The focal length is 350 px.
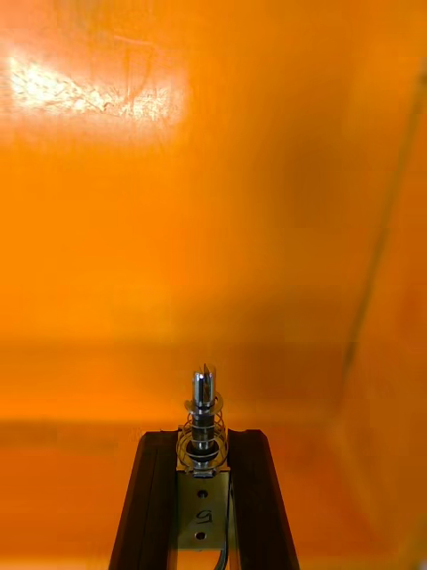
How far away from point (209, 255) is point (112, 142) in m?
0.060

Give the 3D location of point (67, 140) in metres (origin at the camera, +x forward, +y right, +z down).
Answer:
(0.133, -0.053, -0.052)

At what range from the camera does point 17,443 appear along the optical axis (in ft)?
0.596

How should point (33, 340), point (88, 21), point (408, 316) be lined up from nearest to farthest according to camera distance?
1. point (88, 21)
2. point (408, 316)
3. point (33, 340)

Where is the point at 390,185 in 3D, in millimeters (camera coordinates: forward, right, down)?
(142, 76, -37)

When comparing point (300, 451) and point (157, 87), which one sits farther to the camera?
point (300, 451)

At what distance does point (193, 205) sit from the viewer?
0.475 feet

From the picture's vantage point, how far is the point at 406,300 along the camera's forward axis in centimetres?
14.0

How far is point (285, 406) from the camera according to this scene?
0.631 ft

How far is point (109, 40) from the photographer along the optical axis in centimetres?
12.0

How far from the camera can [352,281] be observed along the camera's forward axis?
0.161 m

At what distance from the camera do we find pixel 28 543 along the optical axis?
0.463ft

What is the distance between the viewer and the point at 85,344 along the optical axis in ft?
0.563

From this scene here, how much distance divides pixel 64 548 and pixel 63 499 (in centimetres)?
2.1

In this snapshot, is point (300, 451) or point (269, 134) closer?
point (269, 134)

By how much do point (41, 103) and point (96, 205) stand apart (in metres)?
0.041

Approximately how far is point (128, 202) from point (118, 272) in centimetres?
3.2

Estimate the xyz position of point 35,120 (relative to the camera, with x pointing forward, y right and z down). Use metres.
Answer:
(0.130, -0.064, -0.058)

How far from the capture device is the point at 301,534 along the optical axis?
148mm

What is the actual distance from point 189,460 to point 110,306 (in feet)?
0.291

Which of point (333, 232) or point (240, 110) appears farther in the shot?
point (333, 232)

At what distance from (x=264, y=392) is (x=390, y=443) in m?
0.062

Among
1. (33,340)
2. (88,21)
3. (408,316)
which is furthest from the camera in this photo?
(33,340)
